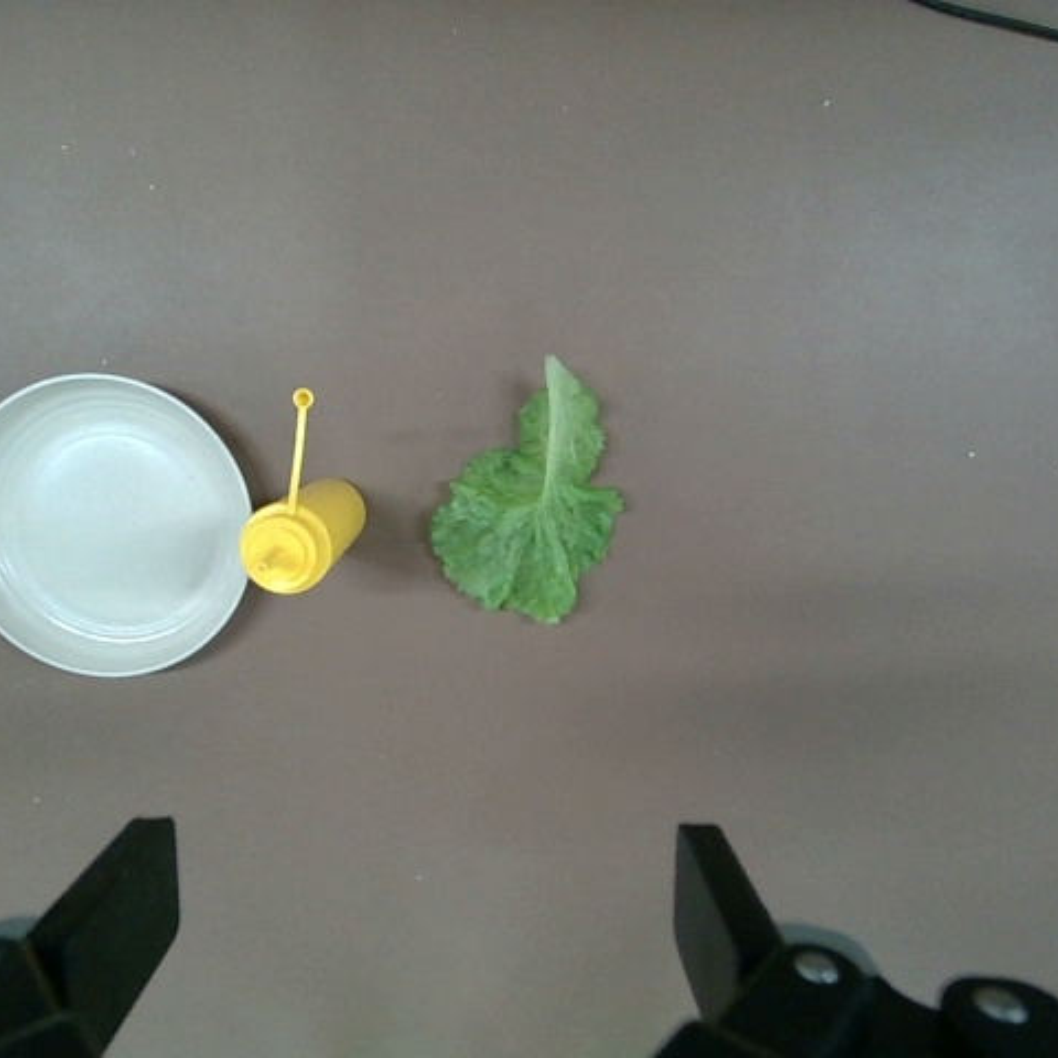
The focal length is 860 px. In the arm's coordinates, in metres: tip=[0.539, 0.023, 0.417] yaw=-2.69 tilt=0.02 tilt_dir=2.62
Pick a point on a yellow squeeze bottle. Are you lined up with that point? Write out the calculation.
Yellow squeeze bottle: pixel (300, 534)
Going straight down, the gripper lands at: (462, 543)
Gap right in the picture ~ -0.078 m
Gap up in the picture ~ 0.025 m
Picture right, in the arm's axes = (cos(yaw), sin(yaw)) = (cos(-2.69), sin(-2.69)) = (-0.900, -0.436)
Picture up, in the arm's axes = (-sin(yaw), cos(yaw)) = (0.436, -0.900)
Move = gap right * picture right + gap up * picture up = -0.078 * (-0.900, -0.436) + 0.025 * (0.436, -0.900) = (0.081, 0.012) m
New position = tip + move = (0.539, 0.023) + (0.081, 0.012) = (0.620, 0.035) m
Distance to move = sqrt(0.081**2 + 0.012**2) = 0.082 m
Lined up (within 0.02 m)? 0.082 >= 0.02, so no
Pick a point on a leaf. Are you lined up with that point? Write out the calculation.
Leaf: pixel (521, 527)
Going straight down, the gripper lands at: (462, 543)
Gap right in the picture ~ 0.039 m
Gap up in the picture ~ 0.011 m
Picture right, in the arm's axes = (cos(yaw), sin(yaw)) = (cos(-2.69), sin(-2.69)) = (-0.900, -0.436)
Picture up, in the arm's axes = (-sin(yaw), cos(yaw)) = (0.436, -0.900)
Move = gap right * picture right + gap up * picture up = 0.039 * (-0.900, -0.436) + 0.011 * (0.436, -0.900) = (-0.030, -0.027) m
New position = tip + move = (0.539, 0.023) + (-0.030, -0.027) = (0.509, -0.004) m
Distance to move = sqrt((-0.030)**2 + (-0.027)**2) = 0.040 m
Lined up (within 0.02 m)? 0.040 >= 0.02, so no
